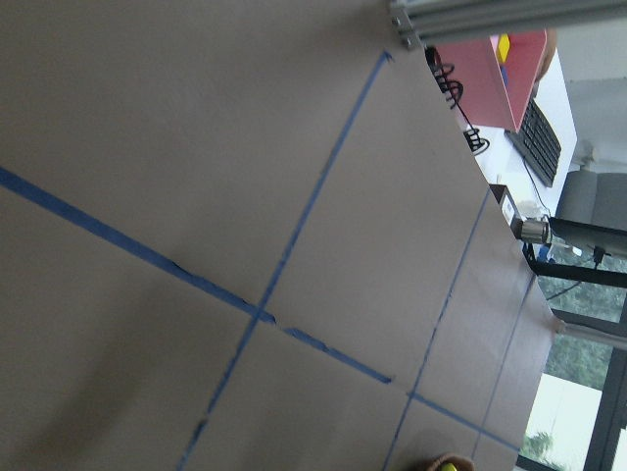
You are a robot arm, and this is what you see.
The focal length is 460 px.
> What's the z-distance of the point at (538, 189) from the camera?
138.4 cm
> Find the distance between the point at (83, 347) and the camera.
32.2 cm
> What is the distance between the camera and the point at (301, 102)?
44.6 cm
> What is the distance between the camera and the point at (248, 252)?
42.3 cm
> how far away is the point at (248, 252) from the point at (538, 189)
122.5 cm
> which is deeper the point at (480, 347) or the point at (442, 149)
the point at (480, 347)
